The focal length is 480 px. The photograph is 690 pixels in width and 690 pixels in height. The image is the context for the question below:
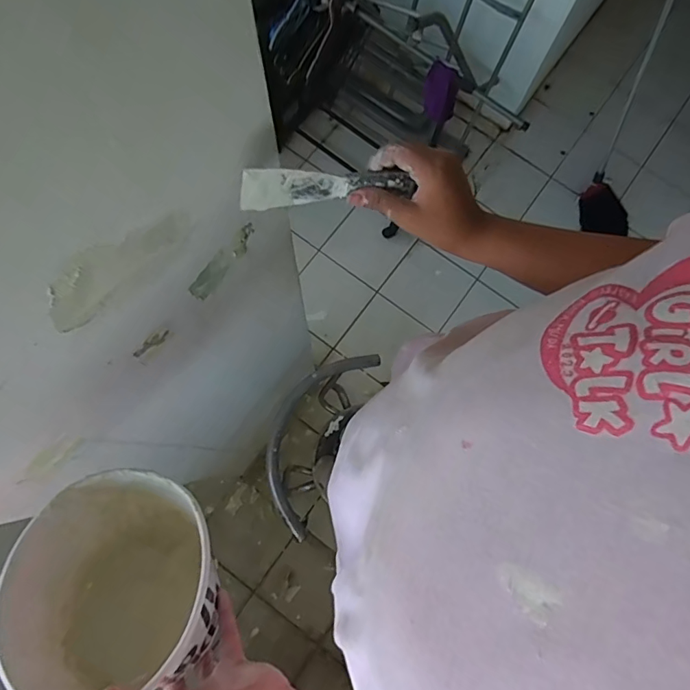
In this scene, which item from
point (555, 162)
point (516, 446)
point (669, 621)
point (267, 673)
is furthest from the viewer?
point (555, 162)

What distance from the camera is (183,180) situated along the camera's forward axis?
0.461 metres

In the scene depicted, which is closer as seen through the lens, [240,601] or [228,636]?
[228,636]

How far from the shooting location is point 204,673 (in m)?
0.431

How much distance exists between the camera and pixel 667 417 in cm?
15.8

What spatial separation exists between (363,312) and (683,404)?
1.832 m

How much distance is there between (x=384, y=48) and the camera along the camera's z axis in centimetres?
183.4

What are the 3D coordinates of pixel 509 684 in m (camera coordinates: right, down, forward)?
(0.055, 0.113, 0.160)

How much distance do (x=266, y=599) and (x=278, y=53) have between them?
1.901 m

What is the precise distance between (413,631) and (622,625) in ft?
0.244

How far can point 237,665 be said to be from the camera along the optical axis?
1.297 ft

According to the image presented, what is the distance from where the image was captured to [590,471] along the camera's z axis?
0.552 feet

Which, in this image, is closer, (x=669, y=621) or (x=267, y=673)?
(x=669, y=621)

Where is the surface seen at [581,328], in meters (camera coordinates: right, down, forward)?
(0.097, -0.007, 0.198)

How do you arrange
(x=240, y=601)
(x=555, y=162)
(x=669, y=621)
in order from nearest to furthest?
(x=669, y=621)
(x=240, y=601)
(x=555, y=162)

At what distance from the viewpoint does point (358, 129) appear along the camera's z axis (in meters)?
2.165

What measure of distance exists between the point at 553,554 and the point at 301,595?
1.835m

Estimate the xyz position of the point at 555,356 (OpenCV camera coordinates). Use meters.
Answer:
(0.086, 0.005, 0.197)

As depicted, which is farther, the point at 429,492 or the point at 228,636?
the point at 228,636

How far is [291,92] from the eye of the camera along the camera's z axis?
2.012 metres

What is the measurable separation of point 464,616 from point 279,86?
6.991ft

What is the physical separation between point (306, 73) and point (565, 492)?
184.1cm

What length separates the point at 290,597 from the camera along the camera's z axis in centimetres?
177.1
